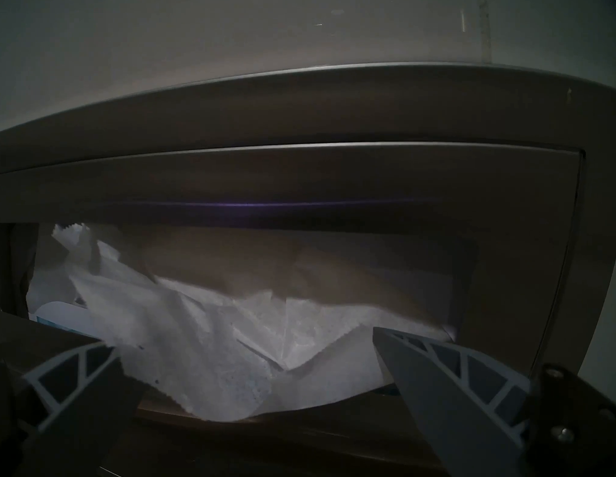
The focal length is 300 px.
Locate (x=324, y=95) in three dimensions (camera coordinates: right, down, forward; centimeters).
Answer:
(0.6, -5.0, 10.4)

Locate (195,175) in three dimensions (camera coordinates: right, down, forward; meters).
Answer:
(-0.047, -0.027, 0.120)

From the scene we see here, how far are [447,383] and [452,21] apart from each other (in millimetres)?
117

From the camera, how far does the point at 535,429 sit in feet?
0.16

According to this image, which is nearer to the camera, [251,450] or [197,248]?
[197,248]

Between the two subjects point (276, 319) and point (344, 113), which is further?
point (276, 319)

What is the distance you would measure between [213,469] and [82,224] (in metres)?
0.20

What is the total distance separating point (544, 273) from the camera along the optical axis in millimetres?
104

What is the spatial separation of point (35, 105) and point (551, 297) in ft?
0.88

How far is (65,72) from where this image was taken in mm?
125

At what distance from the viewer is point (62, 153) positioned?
0.426 ft

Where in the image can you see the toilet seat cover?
[192,332]

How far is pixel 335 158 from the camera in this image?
10.8 centimetres

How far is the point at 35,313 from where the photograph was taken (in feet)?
0.66

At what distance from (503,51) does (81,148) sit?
18.6cm

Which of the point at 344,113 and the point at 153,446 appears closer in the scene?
the point at 344,113

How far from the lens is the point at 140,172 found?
12.4 cm

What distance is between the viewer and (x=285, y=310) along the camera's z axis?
14.8 centimetres
